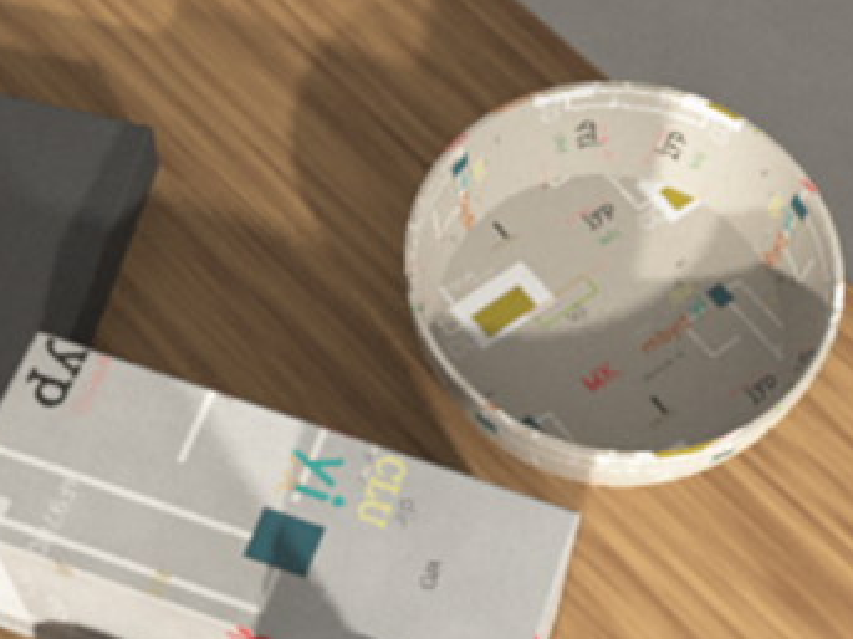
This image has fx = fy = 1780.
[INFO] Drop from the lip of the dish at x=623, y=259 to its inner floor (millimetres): 34 millimeters
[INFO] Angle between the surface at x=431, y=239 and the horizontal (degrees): 77 deg
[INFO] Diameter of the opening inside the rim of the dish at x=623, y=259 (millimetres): 114 millimeters
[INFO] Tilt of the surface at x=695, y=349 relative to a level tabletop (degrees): 0 deg
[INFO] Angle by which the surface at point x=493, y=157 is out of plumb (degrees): 12 deg
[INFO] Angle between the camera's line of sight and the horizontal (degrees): 61 deg
